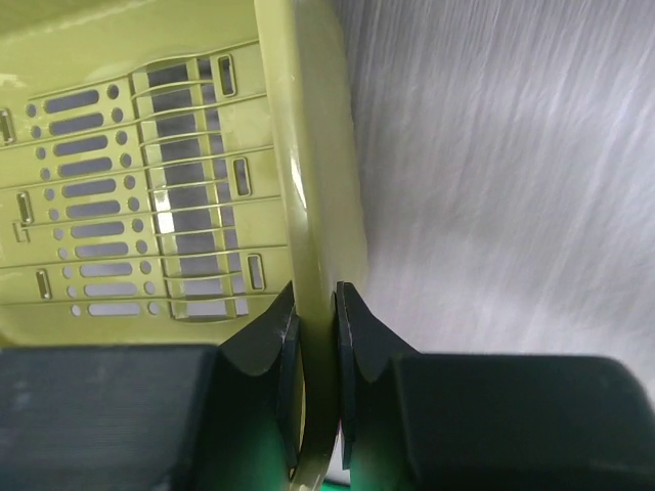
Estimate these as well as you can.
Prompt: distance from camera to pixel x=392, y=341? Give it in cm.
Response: Approximately 9.1 cm.

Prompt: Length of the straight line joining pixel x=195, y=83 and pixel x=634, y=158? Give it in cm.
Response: Around 24.1 cm, point to point.

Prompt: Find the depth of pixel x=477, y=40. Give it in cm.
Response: Pixel x=477, y=40 sits about 21.8 cm away.

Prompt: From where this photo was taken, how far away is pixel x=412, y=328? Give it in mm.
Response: 287 mm or so.

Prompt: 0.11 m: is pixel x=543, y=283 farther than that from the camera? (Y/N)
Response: Y.

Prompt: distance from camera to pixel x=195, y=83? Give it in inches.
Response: That's 9.3 in.

